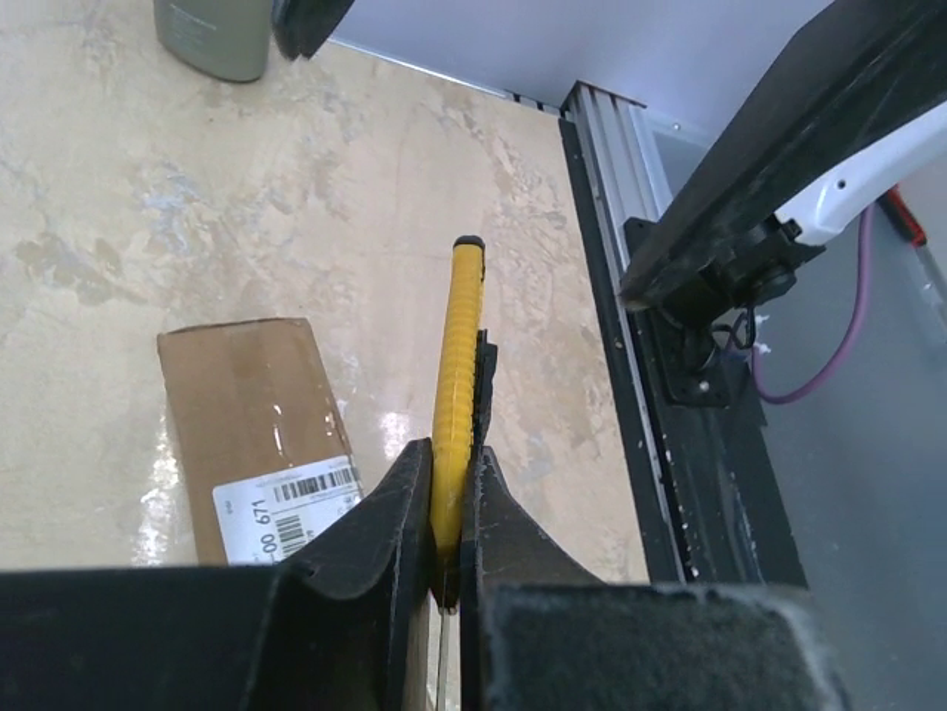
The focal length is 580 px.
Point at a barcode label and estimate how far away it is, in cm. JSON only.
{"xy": [341, 477], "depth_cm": 28.4}
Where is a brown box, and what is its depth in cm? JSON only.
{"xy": [255, 414], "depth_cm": 28.0}
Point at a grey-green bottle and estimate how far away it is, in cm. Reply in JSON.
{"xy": [218, 36], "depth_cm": 42.0}
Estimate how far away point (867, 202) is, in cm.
38.6
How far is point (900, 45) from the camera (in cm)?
8.0
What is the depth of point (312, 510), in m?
0.27
